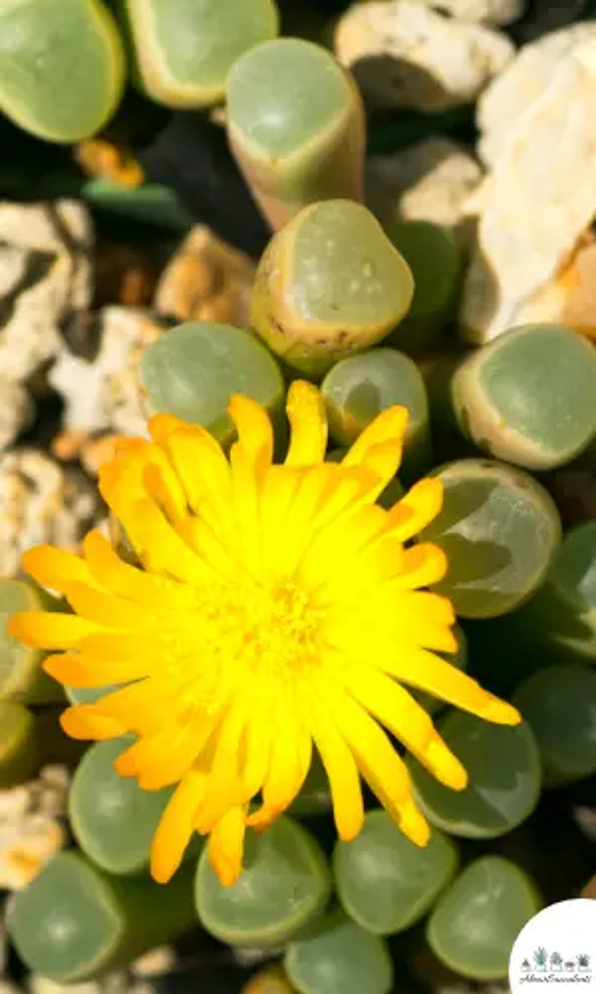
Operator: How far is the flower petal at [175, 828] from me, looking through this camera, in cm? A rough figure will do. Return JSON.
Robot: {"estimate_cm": 14}
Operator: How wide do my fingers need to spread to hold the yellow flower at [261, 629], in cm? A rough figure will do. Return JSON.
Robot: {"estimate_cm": 3}
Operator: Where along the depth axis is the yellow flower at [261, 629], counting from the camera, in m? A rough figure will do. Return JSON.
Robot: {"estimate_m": 0.14}
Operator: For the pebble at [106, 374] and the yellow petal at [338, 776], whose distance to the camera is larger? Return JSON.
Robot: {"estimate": "pebble"}
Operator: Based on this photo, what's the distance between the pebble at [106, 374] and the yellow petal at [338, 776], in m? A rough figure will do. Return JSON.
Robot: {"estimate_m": 0.05}
